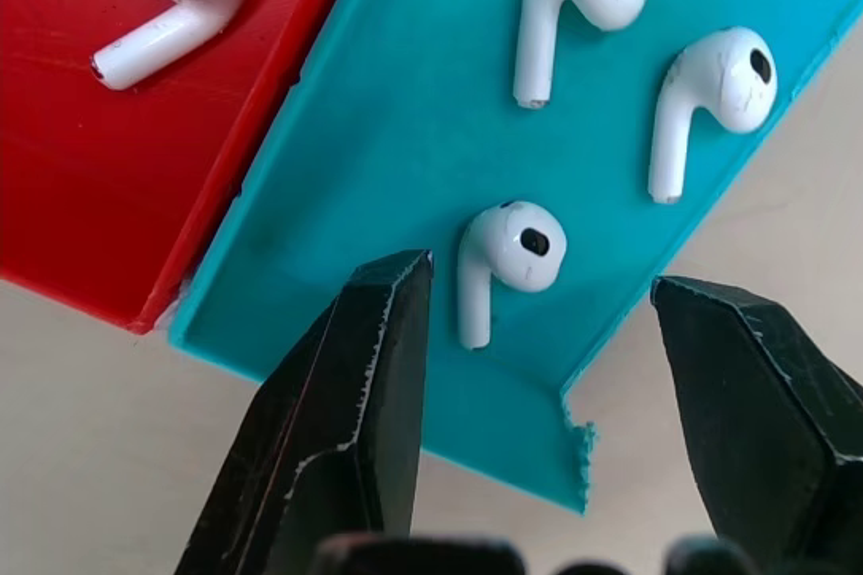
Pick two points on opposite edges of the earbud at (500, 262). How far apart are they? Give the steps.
True size ~ 2.5 cm
Edges: (458, 303), (551, 214)
Size in pixels = sqrt((551 - 458)**2 + (303 - 214)**2) = 129 px
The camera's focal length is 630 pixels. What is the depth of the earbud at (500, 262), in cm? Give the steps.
Distance from the camera = focal length * true size / size in pixels = 630 * 2.5 / 129 = 12.2 cm
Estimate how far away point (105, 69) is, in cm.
9.5
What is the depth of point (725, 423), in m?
0.078
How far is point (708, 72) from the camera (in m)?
0.107
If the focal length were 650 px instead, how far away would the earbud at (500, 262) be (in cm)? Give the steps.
Distance from the camera = focal length * true size / size in pixels = 650 * 2.5 / 129 = 12.6 cm
